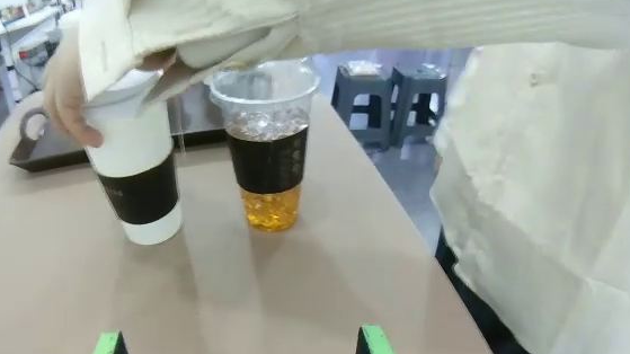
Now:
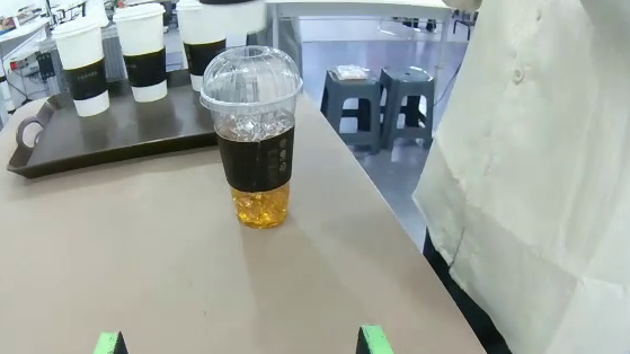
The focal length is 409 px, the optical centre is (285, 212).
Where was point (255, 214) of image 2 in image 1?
[264, 216]
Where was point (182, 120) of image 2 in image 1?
[190, 114]
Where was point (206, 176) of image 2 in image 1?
[214, 174]
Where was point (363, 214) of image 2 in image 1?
[376, 218]
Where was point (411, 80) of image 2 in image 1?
[423, 77]
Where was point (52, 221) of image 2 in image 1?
[54, 217]
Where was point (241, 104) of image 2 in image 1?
[254, 101]
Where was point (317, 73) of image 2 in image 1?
[328, 68]
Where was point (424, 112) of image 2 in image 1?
[435, 110]
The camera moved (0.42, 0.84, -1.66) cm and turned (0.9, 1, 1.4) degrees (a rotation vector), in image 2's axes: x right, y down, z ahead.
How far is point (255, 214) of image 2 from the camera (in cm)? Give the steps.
In image 1: (264, 216)
Lens distortion: small
Corrected for the turn = (264, 216) rotated by (-0.9, -1, -1.4) degrees = (257, 223)
Disparity in y = 223 − 214 = 9 px, too small to triangulate
Estimated depth ≈ 41.5 cm
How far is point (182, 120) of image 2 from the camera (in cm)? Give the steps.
In image 1: (190, 114)
Lens distortion: small
Corrected for the turn = (190, 114) rotated by (-0.9, -1, -1.4) degrees = (181, 123)
Disparity in y = 123 − 120 = 3 px, too small to triangulate
Estimated depth ≈ 62.8 cm
